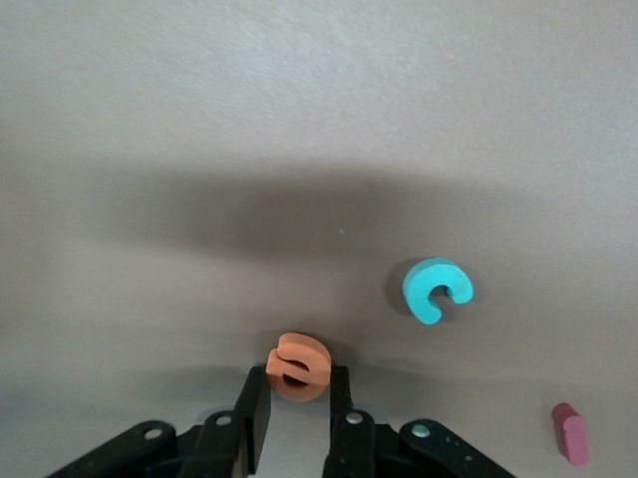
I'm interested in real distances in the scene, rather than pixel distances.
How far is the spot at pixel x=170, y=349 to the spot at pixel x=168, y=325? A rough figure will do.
0.01 m.
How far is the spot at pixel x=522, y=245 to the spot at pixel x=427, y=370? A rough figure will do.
0.06 m.
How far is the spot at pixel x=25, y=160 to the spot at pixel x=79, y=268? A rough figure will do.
0.04 m.
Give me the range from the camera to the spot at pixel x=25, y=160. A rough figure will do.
0.13 m.
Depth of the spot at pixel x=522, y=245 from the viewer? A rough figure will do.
0.15 m.
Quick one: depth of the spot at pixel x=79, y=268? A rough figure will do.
0.14 m.
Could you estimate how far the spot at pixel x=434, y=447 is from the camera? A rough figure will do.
0.10 m.
